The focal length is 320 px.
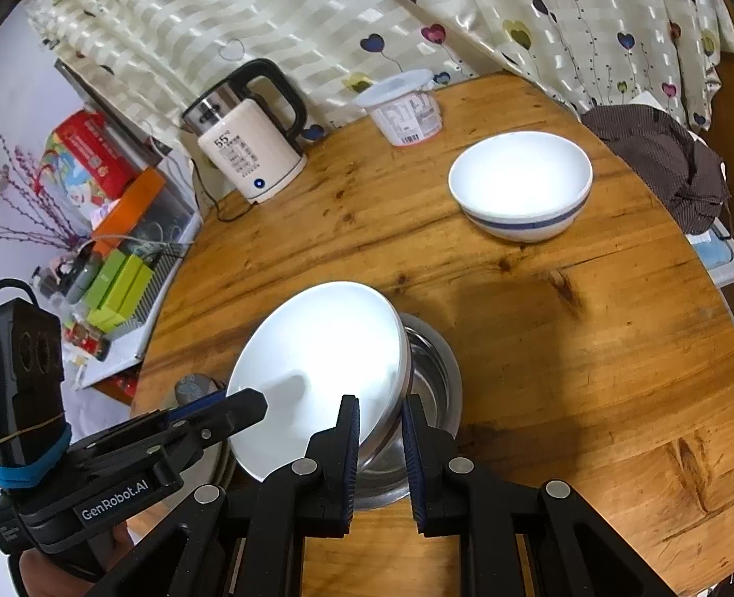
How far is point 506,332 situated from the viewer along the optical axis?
0.204m

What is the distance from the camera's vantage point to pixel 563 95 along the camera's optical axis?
1.590 feet

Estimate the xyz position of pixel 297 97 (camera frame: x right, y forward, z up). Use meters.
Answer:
(-0.122, 0.468, 0.353)

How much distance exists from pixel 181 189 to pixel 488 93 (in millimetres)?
824

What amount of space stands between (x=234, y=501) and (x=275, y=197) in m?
0.540

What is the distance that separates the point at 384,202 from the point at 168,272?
585 mm

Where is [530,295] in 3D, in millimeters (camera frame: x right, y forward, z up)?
(118, 209, 4)

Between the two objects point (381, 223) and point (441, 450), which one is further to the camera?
point (381, 223)

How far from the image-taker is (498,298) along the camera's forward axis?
222 millimetres

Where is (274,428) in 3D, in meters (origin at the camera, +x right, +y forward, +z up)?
(-0.054, 0.167, -0.074)

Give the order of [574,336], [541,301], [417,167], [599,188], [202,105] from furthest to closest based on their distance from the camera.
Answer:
1. [202,105]
2. [417,167]
3. [599,188]
4. [541,301]
5. [574,336]

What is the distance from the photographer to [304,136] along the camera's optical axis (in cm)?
62.2

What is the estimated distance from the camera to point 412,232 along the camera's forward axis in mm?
307

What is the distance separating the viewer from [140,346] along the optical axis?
546 millimetres

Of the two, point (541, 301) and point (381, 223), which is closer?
point (541, 301)

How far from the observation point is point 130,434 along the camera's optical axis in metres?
0.137

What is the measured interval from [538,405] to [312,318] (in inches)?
5.80

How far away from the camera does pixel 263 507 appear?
59 millimetres

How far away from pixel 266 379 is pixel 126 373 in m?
1.174

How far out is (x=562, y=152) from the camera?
7.83 inches

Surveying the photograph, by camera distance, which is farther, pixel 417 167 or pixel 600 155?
pixel 417 167

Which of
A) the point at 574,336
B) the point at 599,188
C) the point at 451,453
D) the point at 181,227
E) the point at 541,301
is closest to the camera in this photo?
the point at 451,453

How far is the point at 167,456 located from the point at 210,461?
0.547ft
